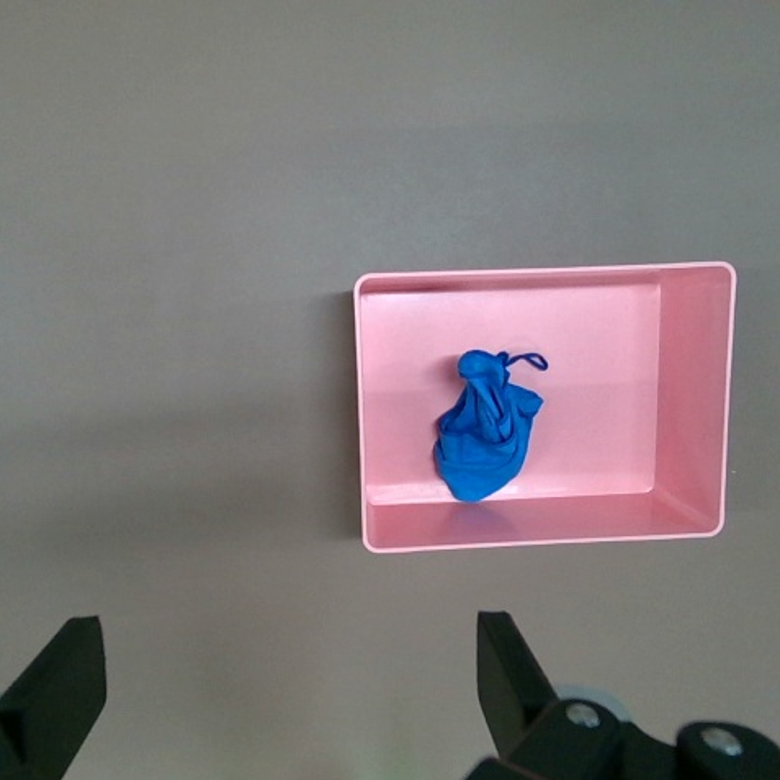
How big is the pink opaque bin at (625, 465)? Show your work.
Real size ≈ 32.9 cm
Edge pixels: (360, 413), (726, 400)
Size in the image = √((726 − 360)² + (413 − 400)²) = 366 px
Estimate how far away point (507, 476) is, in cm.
61.8
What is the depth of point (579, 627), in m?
0.664
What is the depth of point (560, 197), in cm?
59.8
